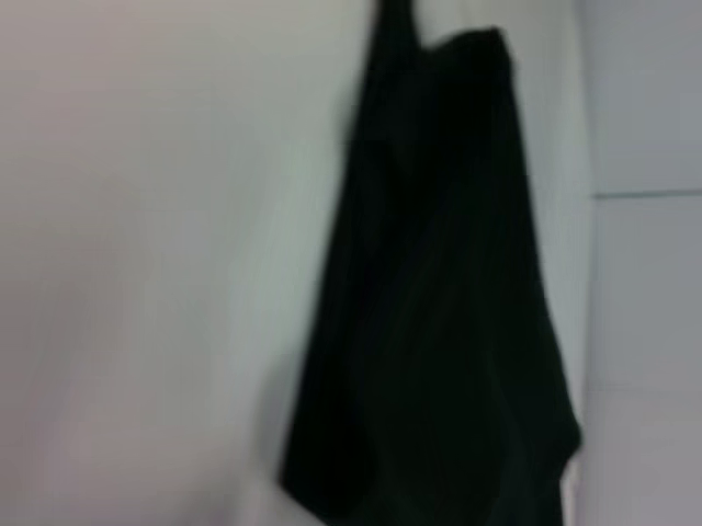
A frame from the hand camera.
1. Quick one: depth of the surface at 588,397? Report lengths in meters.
0.956 m.
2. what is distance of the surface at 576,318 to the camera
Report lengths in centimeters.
85.6 cm.
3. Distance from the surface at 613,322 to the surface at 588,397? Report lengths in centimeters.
12.8 cm.
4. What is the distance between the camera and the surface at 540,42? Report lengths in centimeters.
65.2 cm.
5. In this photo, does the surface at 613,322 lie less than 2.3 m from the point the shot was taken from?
Yep.
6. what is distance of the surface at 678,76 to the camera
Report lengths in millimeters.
987 mm.
